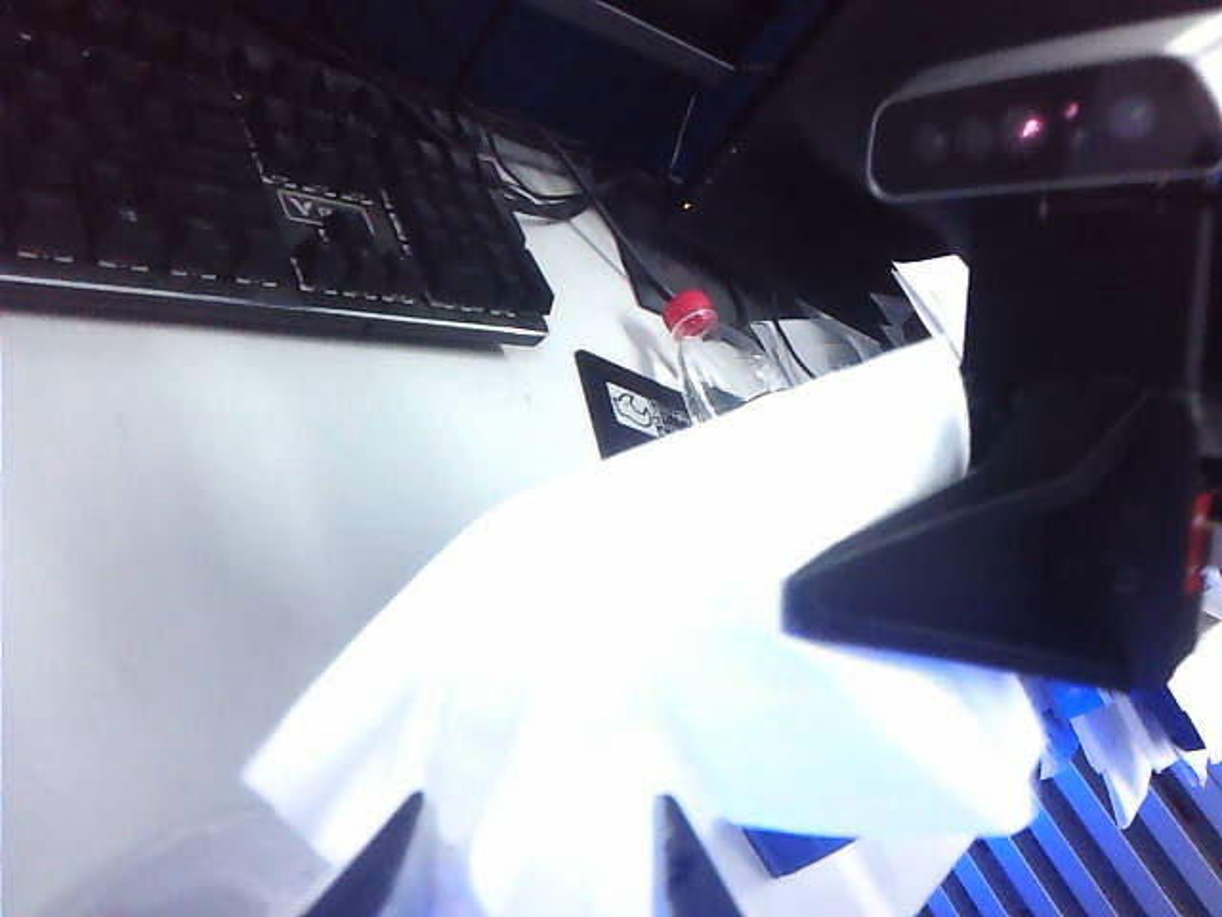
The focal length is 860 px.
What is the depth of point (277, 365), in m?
0.353
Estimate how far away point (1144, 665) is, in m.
0.165
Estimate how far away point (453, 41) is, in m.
0.531
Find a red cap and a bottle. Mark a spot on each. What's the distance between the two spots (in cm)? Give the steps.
Red cap: at (690, 306), depth: about 54.3 cm
Bottle: at (728, 371), depth: about 57.5 cm
Offset across the image: about 4.7 cm
Depth offset = 57.5 - 54.3 = 3.2 cm
Distance = sqrt(offset across the image^2 + depth offset^2) = sqrt(4.7^2 + 3.2^2) = 5.7 cm
